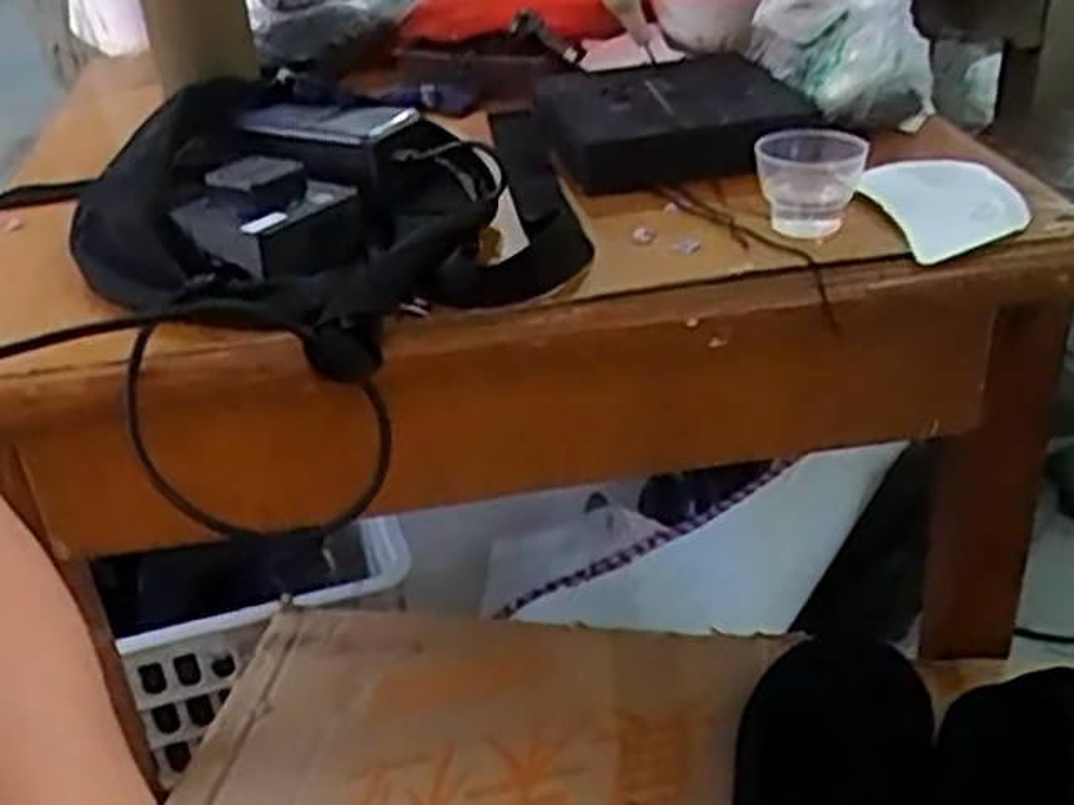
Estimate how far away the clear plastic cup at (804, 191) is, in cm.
57.8
